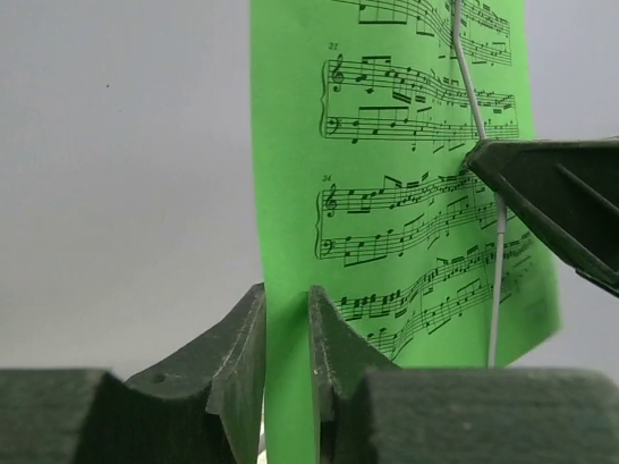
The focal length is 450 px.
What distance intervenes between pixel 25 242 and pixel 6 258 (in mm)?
30

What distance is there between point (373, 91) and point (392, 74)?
0.011m

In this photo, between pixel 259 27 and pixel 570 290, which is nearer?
pixel 259 27

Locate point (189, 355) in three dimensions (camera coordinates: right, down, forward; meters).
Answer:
(-0.023, 0.024, 0.087)

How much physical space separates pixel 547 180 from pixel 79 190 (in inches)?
21.02

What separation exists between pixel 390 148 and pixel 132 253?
0.560 meters

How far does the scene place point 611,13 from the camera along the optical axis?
56.7cm

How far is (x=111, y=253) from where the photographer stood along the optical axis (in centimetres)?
62.0

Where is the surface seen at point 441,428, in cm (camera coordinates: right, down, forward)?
(0.9, 1.4, 3.1)

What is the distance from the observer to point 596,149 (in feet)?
0.628

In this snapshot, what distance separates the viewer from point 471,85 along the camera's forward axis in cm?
20.7

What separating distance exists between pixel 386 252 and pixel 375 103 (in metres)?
0.053

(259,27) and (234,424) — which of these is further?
(259,27)

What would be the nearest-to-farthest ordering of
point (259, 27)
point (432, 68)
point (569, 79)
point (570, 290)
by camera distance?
point (259, 27)
point (432, 68)
point (569, 79)
point (570, 290)

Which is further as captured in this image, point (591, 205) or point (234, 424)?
point (591, 205)

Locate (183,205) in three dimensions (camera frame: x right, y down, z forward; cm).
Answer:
(-18.3, -3.8, 64.5)

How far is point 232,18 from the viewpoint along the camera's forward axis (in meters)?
0.563

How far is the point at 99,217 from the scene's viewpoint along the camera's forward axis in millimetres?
585

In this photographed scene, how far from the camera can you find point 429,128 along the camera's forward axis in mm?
179

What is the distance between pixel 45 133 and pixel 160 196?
16.0 cm

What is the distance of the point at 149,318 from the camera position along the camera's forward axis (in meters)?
0.711

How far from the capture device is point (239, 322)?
0.108m

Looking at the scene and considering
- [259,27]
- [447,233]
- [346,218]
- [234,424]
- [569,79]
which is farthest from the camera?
[569,79]
